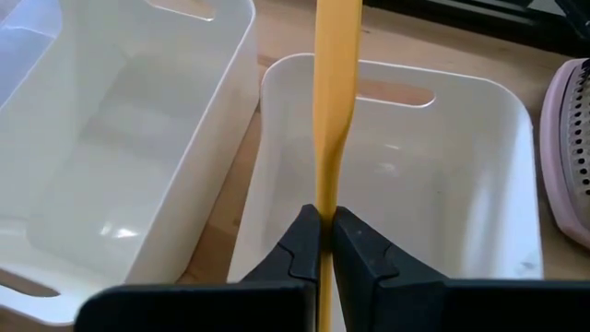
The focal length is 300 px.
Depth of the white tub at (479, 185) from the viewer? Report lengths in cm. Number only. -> 18.9
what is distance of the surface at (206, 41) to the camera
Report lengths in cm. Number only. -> 23.2
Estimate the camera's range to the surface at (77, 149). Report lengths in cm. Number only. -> 23.6
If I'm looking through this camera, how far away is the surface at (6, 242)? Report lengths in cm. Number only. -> 21.3
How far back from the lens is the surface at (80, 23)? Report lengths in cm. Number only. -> 21.5
